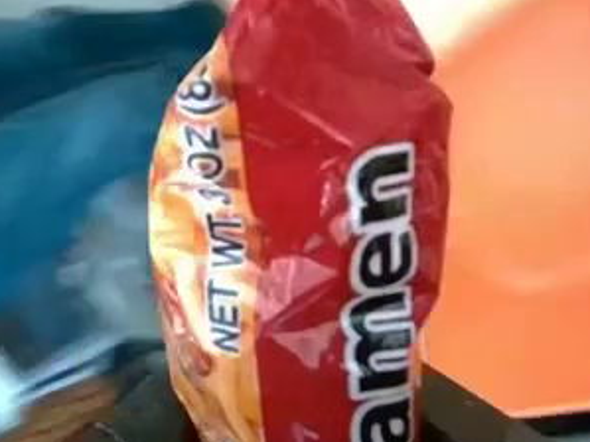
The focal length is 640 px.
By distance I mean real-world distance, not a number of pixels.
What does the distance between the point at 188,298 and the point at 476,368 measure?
0.233m

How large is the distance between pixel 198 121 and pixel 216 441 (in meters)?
0.034

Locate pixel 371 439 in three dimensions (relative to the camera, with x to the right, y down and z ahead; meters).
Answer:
(0.008, 0.023, 0.066)

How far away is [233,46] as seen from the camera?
0.218ft

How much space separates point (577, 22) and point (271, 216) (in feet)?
0.734

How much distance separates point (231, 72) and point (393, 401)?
0.123ft

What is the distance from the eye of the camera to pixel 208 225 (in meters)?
0.066

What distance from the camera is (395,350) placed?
67 mm

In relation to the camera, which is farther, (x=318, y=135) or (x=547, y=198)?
(x=547, y=198)

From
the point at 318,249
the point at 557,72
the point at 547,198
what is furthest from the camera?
the point at 547,198

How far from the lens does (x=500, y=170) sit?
0.299 metres

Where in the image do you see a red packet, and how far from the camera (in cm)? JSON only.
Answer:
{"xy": [308, 279], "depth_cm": 6.3}

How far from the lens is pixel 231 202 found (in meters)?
0.065

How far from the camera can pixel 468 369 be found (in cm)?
27.8

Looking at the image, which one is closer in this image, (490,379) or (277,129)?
(277,129)

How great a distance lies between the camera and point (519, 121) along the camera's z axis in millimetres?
282

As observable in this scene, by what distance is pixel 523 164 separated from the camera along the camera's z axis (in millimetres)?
291

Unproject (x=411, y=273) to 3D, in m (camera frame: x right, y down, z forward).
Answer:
(0.012, 0.005, 0.067)
